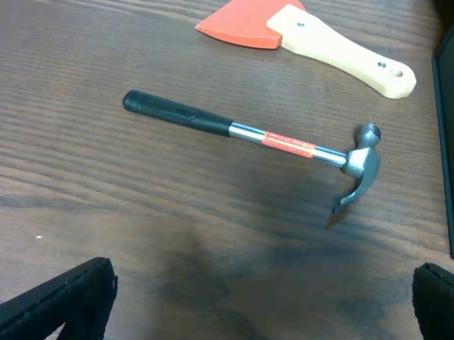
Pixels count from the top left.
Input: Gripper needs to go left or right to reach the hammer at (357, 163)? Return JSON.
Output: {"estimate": "right"}
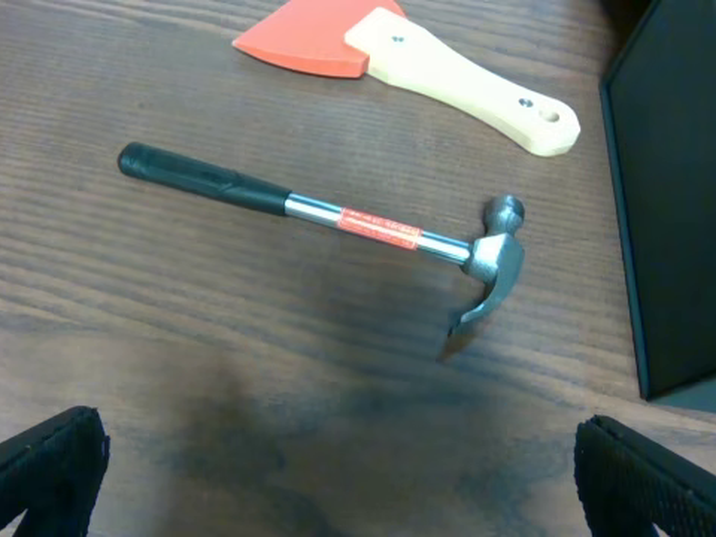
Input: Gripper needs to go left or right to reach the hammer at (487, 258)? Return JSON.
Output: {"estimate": "right"}
